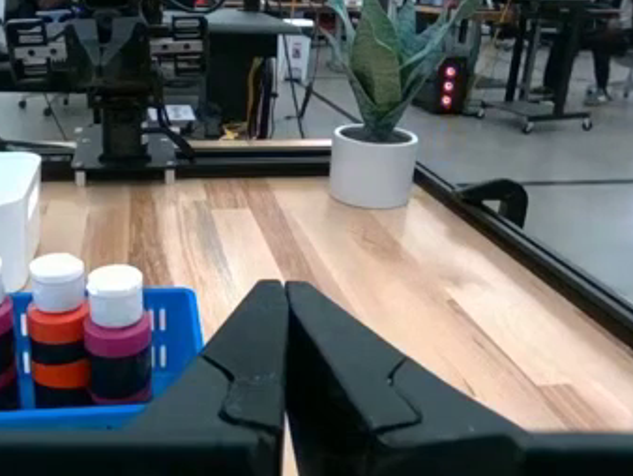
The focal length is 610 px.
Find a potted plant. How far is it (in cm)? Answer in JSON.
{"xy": [386, 55], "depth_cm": 63.1}
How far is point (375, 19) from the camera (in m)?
0.636
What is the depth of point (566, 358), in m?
0.423
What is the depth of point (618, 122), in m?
4.528
